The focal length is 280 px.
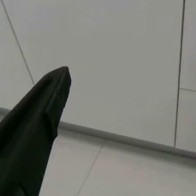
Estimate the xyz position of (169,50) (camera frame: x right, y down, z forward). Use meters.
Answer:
(0.132, -0.088, 0.505)

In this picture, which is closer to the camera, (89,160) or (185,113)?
(185,113)

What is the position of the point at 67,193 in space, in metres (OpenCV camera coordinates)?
(-0.075, 0.246, 0.760)

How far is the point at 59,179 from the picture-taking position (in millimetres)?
792

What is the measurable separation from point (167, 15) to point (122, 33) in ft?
0.333

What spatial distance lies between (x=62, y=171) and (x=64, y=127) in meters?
0.136

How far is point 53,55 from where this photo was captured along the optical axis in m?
0.659

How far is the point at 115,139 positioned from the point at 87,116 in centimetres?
12.6

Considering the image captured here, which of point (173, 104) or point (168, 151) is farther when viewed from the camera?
point (168, 151)

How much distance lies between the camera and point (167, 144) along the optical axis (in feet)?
2.249

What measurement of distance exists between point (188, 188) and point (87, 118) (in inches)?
12.60

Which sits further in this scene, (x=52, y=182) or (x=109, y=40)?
(x=52, y=182)

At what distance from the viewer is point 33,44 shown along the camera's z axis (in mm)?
666

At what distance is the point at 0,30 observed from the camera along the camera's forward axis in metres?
0.686

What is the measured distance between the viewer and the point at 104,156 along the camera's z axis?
80.5 cm

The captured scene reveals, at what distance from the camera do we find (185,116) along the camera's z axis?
1.960 feet

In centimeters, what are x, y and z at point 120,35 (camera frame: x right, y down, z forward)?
(4.3, -11.8, 53.6)

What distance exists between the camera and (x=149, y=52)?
531mm

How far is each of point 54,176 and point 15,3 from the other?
17.64 inches

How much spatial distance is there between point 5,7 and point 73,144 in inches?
16.22

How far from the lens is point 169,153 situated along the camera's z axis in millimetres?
767
